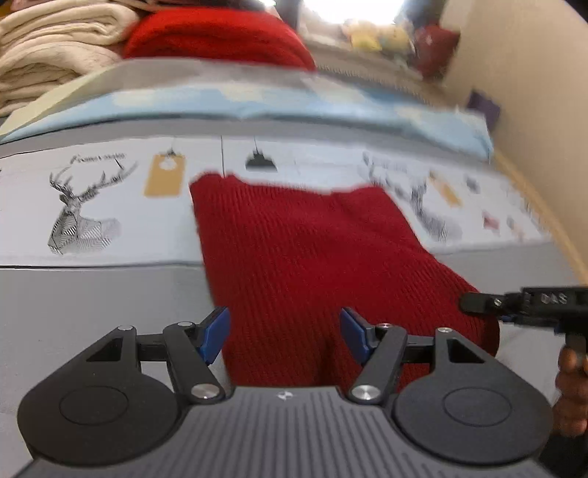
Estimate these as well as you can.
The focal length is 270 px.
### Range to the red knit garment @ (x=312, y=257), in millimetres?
Its depth is about 244 millimetres.

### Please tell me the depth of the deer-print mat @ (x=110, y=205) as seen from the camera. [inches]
Estimated at 13.4 inches.

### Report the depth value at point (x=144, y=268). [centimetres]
It's roughly 29.1 centimetres from the lens.

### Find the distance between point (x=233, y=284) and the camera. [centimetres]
About 22.4 centimetres.

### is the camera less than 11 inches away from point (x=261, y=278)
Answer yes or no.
yes

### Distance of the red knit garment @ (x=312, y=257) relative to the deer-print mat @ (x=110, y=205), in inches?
Around 12.2 inches.

